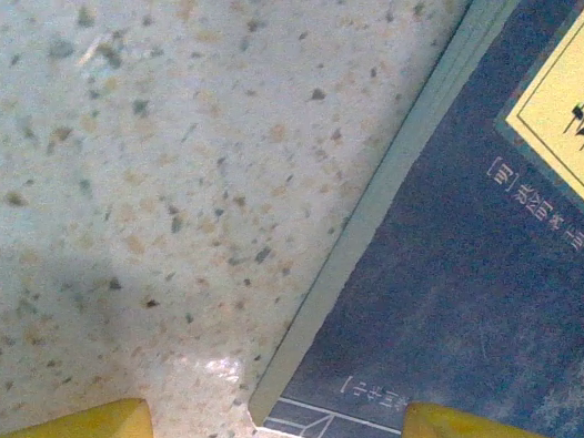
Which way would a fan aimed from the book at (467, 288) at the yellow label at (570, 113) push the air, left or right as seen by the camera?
right
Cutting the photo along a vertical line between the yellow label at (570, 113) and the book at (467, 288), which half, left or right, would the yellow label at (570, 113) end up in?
right
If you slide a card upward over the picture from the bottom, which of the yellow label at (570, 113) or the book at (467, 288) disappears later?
the yellow label
